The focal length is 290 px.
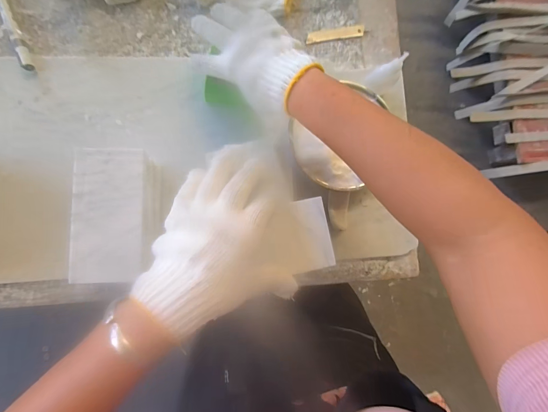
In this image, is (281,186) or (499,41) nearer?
(281,186)

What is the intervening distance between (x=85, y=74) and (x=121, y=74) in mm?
48

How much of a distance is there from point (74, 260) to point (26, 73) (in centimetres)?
27.6

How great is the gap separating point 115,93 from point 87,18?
12.9cm

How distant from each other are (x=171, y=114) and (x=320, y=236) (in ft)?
0.93

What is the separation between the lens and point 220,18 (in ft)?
1.16

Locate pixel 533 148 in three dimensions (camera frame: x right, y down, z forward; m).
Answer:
(1.074, -0.237, 1.203)

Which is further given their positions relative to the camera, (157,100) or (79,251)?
(157,100)

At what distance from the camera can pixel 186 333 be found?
0.734 ft

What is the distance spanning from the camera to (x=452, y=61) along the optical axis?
1.36 metres

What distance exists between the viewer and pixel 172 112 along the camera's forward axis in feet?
1.39

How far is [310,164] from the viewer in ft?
1.25

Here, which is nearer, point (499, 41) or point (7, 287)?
point (7, 287)

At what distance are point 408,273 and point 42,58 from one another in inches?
22.69

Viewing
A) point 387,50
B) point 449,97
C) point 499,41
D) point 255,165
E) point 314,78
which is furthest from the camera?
point 449,97

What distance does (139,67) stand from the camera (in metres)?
0.40

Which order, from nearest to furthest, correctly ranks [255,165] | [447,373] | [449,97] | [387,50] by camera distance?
[255,165] → [447,373] → [387,50] → [449,97]

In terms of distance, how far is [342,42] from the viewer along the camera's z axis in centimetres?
46.1

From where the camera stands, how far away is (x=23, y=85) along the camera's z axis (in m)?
0.40

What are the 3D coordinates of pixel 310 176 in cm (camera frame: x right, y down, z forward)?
(4.8, -3.9, 38.6)

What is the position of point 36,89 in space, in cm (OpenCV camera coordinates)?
(-32.7, -16.0, 40.0)

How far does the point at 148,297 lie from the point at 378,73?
38.3cm

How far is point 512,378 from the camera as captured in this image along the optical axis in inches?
7.25
